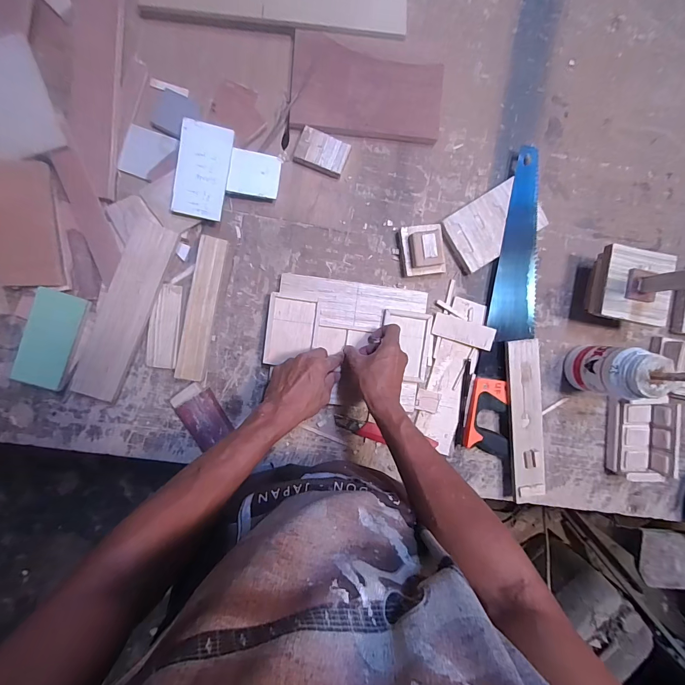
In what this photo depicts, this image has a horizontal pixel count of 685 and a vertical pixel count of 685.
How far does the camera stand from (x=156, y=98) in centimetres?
53.6

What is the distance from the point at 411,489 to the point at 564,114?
669 mm

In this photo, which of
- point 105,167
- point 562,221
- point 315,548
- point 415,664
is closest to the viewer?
point 415,664

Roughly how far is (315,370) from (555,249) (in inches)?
18.82

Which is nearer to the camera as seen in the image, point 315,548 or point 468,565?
point 315,548

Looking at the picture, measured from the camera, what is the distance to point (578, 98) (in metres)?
0.601

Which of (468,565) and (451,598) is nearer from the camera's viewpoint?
(451,598)

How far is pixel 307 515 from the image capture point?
0.306 metres

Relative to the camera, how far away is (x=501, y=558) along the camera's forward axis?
30.5 centimetres

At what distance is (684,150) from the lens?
620 millimetres

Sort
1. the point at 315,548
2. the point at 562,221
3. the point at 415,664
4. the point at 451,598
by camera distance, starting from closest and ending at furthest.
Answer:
the point at 415,664 < the point at 451,598 < the point at 315,548 < the point at 562,221

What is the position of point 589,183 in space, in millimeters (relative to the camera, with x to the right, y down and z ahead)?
(431, -278, 609)

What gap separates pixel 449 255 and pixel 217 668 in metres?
0.579

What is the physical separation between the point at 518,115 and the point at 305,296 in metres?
0.478

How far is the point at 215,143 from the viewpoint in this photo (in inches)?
20.83

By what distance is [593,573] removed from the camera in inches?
42.09

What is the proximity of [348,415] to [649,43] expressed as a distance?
32.59 inches

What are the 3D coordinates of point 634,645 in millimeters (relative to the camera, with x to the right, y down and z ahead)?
(841, 873, 1004)

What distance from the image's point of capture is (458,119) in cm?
58.6

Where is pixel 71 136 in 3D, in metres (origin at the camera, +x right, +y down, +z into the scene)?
(-0.383, -0.291, 0.492)

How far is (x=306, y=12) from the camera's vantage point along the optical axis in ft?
1.758

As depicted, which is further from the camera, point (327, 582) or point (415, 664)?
point (327, 582)

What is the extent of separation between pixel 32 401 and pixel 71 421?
0.063 metres
